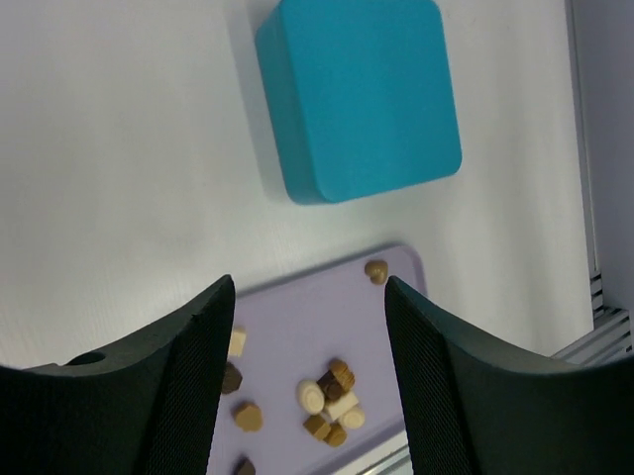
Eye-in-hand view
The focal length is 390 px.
[INFO] fingertip distance (the tray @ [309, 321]): 267 mm.
[INFO] the blue box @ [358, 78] left/right of gripper: Right.
[INFO] forward reach from the jaw tips to the blue box: 253 mm.
